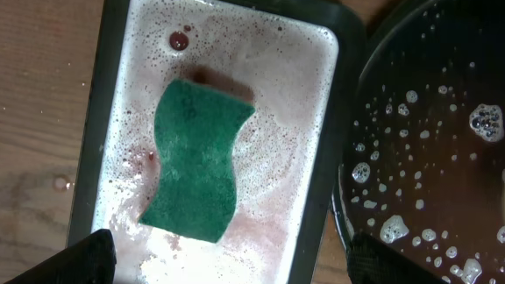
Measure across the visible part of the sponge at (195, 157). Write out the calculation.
True size ≈ 11.4 cm
Edges: (181, 235), (209, 88)
Size in the image = sqrt((209 - 181)^2 + (235 - 88)^2) = 150 px
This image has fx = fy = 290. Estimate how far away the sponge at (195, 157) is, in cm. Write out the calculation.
Distance = focal length * true size / size in the image = 290 * 11.4 / 150 = 22.0 cm
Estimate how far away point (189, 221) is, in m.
0.22
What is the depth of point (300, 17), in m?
0.23
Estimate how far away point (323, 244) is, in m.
0.26
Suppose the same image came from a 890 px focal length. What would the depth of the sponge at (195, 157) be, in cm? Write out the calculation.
Distance = focal length * true size / size in the image = 890 * 11.4 / 150 = 67.6 cm
